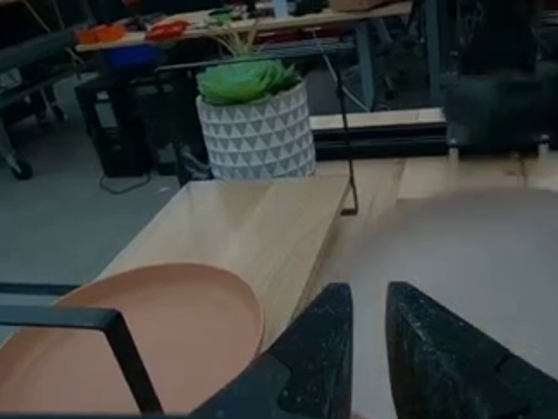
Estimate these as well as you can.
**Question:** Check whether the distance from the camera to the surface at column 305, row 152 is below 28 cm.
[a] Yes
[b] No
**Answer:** b

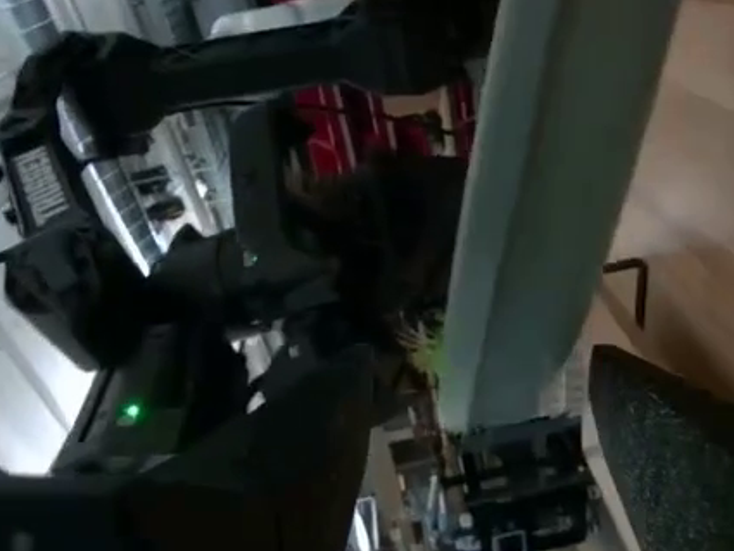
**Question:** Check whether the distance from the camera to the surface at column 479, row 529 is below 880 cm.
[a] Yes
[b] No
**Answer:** a

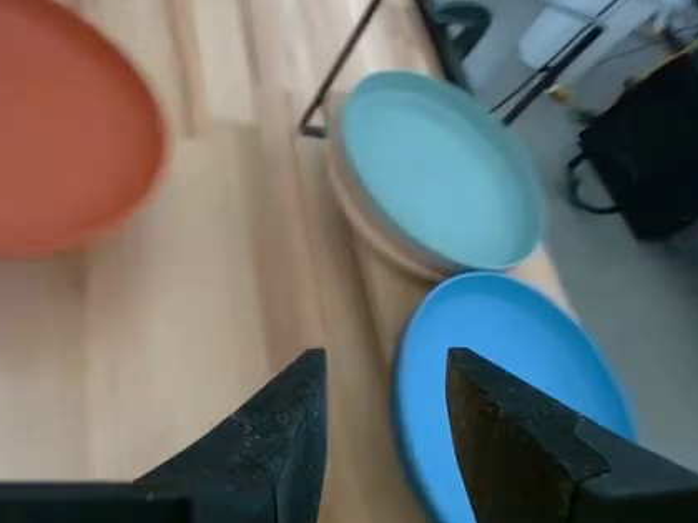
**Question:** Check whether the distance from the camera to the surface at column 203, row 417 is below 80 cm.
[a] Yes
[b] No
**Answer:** a

